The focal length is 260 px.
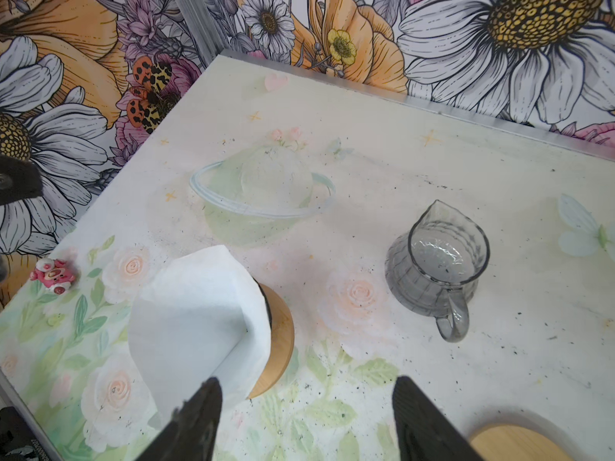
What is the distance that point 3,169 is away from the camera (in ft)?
0.492

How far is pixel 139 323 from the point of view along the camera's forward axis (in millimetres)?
183

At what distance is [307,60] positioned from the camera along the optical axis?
0.571 m

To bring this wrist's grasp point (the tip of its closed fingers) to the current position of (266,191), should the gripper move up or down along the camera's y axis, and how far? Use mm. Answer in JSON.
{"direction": "up", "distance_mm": 117}

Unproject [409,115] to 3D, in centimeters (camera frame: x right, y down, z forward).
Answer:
(17.8, -18.5, 45.9)

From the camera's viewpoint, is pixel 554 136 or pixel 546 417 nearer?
pixel 546 417

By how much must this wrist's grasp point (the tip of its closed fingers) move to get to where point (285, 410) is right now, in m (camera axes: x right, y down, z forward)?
(-0.027, 0.155, 0.221)

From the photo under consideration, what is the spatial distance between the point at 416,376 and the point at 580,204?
1.017 feet

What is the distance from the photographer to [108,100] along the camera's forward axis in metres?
0.537

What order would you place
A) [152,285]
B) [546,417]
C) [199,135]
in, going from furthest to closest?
[199,135]
[546,417]
[152,285]

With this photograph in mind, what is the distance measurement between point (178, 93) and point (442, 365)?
0.755 meters

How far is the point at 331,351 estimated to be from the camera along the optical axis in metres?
0.330

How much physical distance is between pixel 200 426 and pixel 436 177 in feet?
1.389

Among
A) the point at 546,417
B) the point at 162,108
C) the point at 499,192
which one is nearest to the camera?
the point at 546,417

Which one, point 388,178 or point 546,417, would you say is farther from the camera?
point 388,178

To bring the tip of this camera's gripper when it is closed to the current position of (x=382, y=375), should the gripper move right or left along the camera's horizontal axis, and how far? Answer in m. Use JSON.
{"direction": "right", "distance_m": 0.093}

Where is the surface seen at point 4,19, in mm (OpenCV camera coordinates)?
(-443, -289, 397)

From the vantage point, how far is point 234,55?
64.3 centimetres

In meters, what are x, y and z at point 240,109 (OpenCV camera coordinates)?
(-0.139, -0.232, 0.547)

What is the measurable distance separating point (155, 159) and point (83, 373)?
37.1 cm

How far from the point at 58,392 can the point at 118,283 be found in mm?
163

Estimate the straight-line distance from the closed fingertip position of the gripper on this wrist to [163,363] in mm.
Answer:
134

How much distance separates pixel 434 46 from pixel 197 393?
1.693ft

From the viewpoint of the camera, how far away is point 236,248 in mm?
417

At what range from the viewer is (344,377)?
315mm

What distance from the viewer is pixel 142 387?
1.168 feet
